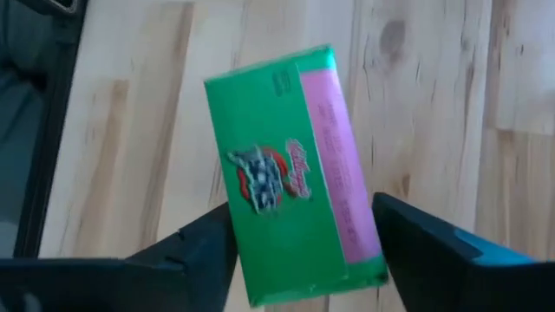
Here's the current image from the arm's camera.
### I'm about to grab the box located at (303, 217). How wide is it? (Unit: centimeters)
About 3.9 centimeters.

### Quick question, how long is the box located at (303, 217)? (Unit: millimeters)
Somewhere around 69 millimeters.

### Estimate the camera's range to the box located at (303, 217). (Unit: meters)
Somewhere near 0.079 meters.

